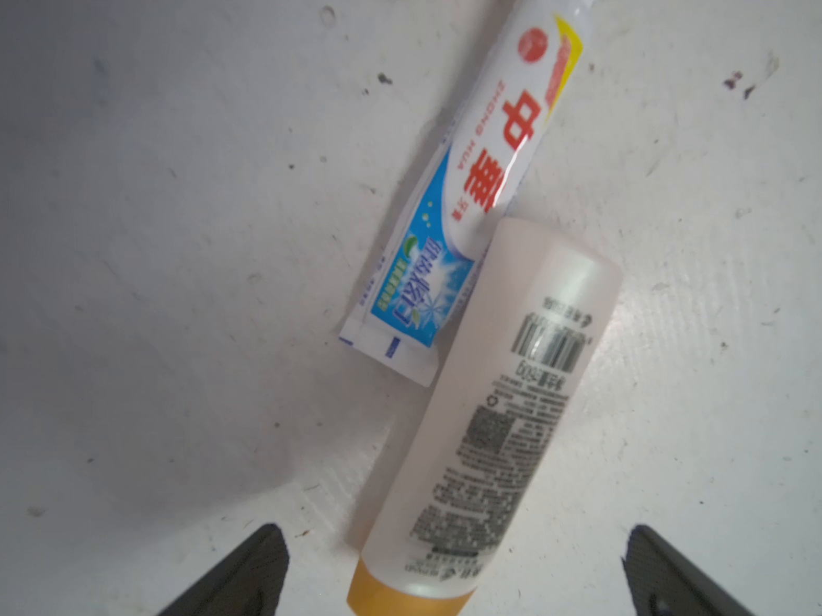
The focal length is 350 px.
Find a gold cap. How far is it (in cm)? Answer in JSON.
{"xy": [383, 606], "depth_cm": 10.4}
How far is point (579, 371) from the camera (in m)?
0.095
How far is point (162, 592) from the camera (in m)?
0.117
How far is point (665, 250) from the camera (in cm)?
11.2
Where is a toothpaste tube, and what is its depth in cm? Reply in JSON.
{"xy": [424, 275], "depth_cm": 9.6}
